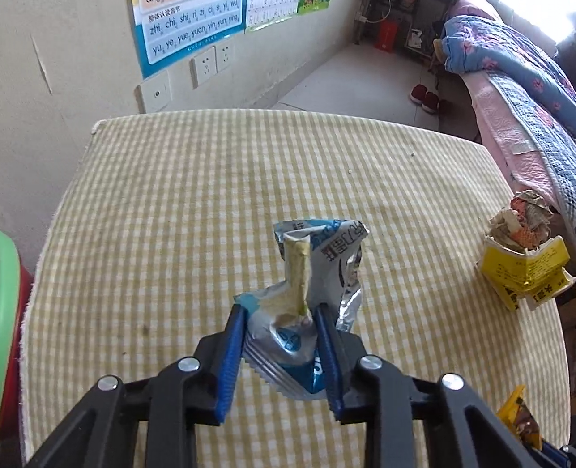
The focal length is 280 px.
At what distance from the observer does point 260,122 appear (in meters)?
0.284

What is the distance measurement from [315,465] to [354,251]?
13.4cm

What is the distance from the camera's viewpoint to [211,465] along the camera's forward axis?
0.118m

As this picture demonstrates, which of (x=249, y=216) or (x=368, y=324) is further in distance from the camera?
(x=249, y=216)

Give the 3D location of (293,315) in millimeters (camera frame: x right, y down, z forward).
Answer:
(2, 34, 112)

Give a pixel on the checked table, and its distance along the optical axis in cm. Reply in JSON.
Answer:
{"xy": [176, 213], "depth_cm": 21.3}

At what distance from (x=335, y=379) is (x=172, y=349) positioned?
0.126 m

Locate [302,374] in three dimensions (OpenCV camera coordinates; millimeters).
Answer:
(6, 57, 101)

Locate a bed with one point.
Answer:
(552, 110)

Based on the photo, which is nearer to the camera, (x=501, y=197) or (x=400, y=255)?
(x=400, y=255)

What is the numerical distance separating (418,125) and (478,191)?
3.521ft

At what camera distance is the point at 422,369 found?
0.163 metres

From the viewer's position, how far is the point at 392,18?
1545mm

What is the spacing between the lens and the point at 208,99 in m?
0.696

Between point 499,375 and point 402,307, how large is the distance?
0.387ft

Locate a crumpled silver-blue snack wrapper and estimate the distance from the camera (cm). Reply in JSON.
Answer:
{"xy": [314, 275], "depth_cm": 11.8}

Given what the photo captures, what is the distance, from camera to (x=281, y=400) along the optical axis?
0.147 meters

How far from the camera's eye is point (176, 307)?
17.2 centimetres

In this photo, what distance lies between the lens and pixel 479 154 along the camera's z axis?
12.52 inches

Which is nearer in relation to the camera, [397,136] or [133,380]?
[133,380]
